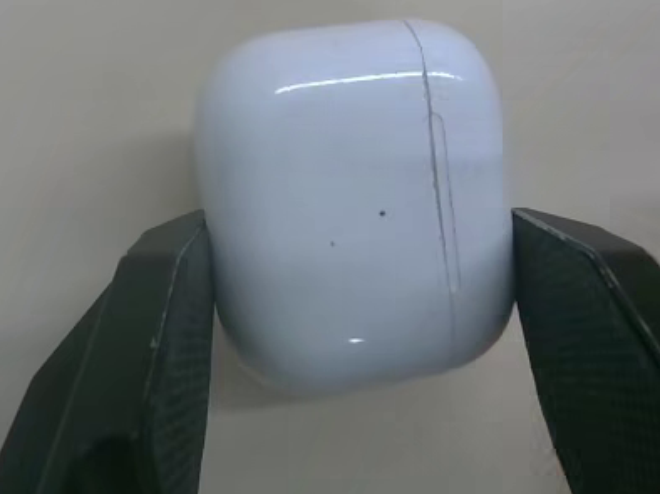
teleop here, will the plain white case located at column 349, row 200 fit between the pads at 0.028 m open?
no
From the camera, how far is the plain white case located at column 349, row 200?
roughly 0.09 m
